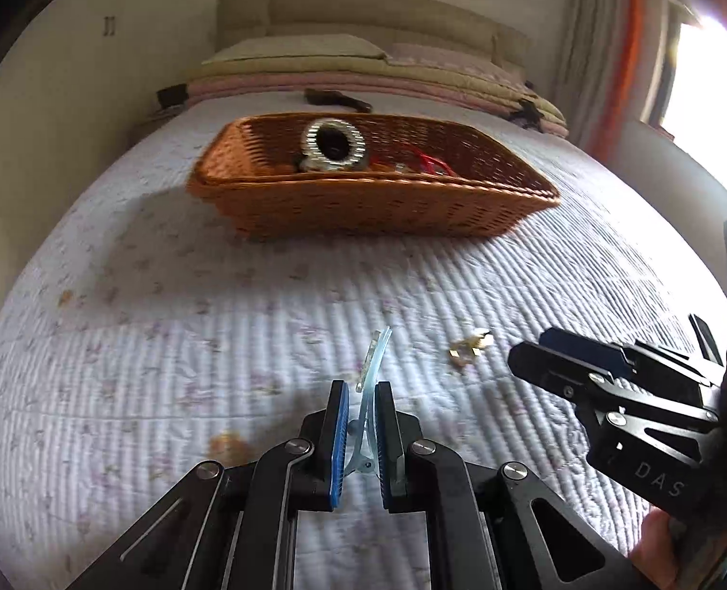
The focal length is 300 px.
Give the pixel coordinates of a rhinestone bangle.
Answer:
(332,143)

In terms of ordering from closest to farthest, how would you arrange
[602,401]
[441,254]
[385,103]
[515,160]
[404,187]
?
[602,401] < [404,187] < [441,254] < [515,160] < [385,103]

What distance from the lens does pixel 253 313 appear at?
0.539 ft

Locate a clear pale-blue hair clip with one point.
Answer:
(372, 367)

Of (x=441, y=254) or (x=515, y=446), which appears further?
(x=441, y=254)

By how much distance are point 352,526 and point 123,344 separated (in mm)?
163

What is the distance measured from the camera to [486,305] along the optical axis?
18.8 cm

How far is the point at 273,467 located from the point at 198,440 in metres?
0.070

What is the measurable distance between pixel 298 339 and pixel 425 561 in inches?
5.05

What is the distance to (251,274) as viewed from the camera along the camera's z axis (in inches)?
7.35

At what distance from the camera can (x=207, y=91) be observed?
78.1 centimetres

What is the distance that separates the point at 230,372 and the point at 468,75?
1.366 m

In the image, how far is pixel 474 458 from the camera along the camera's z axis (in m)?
0.119

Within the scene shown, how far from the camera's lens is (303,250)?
0.681ft

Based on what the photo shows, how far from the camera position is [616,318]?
7.89 inches

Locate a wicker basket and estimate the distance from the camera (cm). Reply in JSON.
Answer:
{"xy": [370, 209], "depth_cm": 19.3}

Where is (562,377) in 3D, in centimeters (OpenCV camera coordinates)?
(8.5, 3.4, 10.1)

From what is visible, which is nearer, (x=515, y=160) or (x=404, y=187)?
(x=404, y=187)

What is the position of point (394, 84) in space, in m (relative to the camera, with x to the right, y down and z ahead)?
(0.118, -0.812, 0.925)

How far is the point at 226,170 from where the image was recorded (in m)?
0.201
